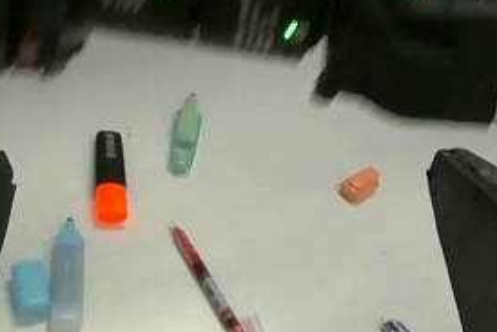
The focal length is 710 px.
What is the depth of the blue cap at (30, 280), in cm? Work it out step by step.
True size ≈ 4.1 cm
Edge pixels: (30, 260), (30, 316)
Size in the image = 316 - 260 = 56 px
Distance from the camera = focal length * true size / size in the image = 710 * 4.1 / 56 = 52.0 cm
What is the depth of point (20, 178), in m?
0.602
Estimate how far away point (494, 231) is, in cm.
11.5
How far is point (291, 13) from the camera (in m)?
0.300
